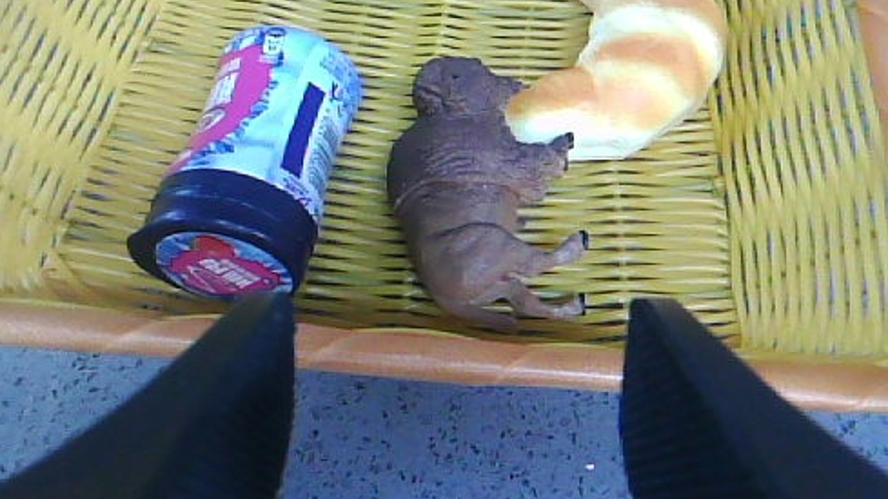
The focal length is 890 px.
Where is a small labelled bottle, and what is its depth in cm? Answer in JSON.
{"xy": [231, 227], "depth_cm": 24.2}
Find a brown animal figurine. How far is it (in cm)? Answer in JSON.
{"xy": [460, 176], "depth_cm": 28.2}
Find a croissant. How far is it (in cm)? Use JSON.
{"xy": [651, 62], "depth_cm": 30.4}
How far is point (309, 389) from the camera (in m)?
0.28
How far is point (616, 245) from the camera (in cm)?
29.9
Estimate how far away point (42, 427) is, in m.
0.27
